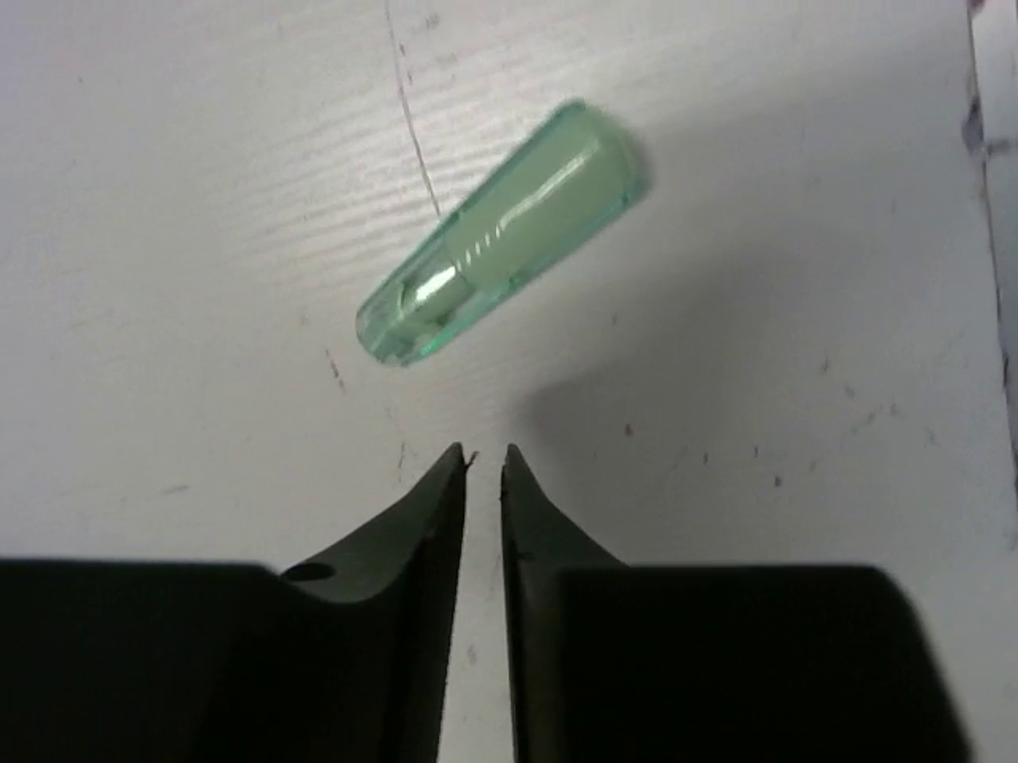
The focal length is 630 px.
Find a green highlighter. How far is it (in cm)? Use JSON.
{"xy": [575, 175], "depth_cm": 15.4}
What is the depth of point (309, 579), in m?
0.074
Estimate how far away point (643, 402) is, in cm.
17.1
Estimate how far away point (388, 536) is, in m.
0.091
